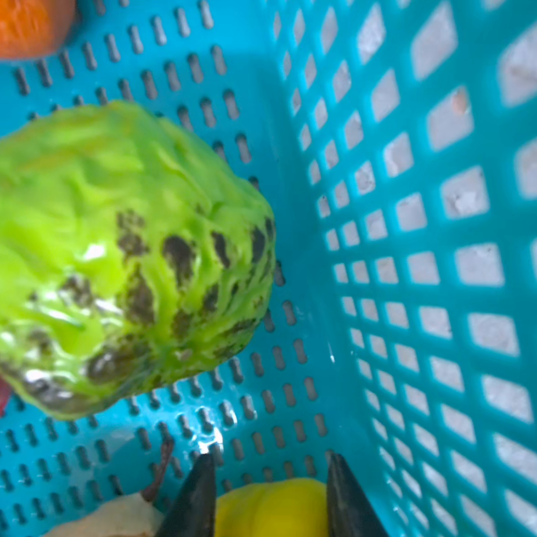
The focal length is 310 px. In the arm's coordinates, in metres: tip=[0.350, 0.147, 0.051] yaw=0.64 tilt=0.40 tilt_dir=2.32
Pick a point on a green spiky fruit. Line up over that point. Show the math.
Green spiky fruit: pixel (106, 240)
Going straight down, the gripper lands at: (278, 415)
Gap right in the picture ≈ -0.025 m
Gap up in the picture ≈ 0.061 m
Picture right, in the arm's axes = (cos(yaw), sin(yaw)) = (cos(0.64), sin(0.64)) = (0.802, 0.597)
Picture up, in the arm's axes = (-sin(yaw), cos(yaw)) = (-0.597, 0.802)
Move = gap right × picture right + gap up × picture up = -0.025 × (0.802, 0.597) + 0.061 × (-0.597, 0.802) = (-0.056, 0.034) m
Goal = tip + move = (0.350, 0.147) + (-0.056, 0.034) = (0.294, 0.181) m
Distance to move = √((-0.056)² + 0.034²) = 0.066 m
Lined up before the move (within 0.02 m)? 0.066 ≥ 0.02, so no
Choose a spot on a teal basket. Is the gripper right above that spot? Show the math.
Teal basket: pixel (483, 152)
Going straight down, the gripper lands at: (278, 415)
Gap right in the picture ≈ 0.032 m
Gap up in the picture ≈ 0.073 m
Picture right, in the arm's axes = (cos(yaw), sin(yaw)) = (cos(0.64), sin(0.64)) = (0.802, 0.597)
Picture up, in the arm's axes = (-sin(yaw), cos(yaw)) = (-0.597, 0.802)
Move = gap right × picture right + gap up × picture up = 0.032 × (0.802, 0.597) + 0.073 × (-0.597, 0.802) = (-0.018, 0.078) m
Goal = tip + move = (0.350, 0.147) + (-0.018, 0.078) = (0.332, 0.225) m
Distance to move = √((-0.018)² + 0.078²) = 0.080 m
Lined up (within 0.02 m)? 0.080 ≥ 0.02, so no
